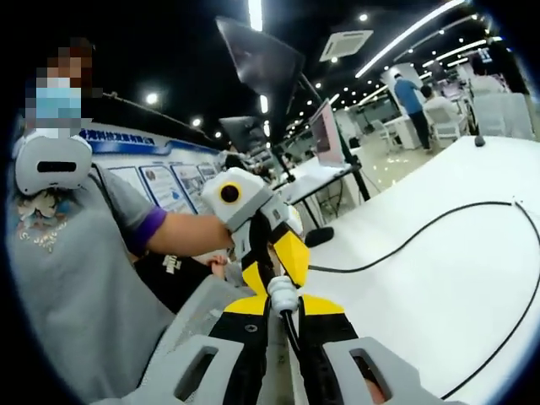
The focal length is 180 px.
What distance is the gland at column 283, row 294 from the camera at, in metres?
Roughly 0.118 metres.
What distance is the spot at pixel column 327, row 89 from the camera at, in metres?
Roughly 4.138 metres.
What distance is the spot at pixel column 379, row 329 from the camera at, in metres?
Roughly 0.193 metres.
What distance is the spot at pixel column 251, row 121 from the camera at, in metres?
Roughly 1.428 metres.
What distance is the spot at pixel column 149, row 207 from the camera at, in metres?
Roughly 0.333 metres.
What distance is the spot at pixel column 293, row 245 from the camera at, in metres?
Roughly 0.151 metres.
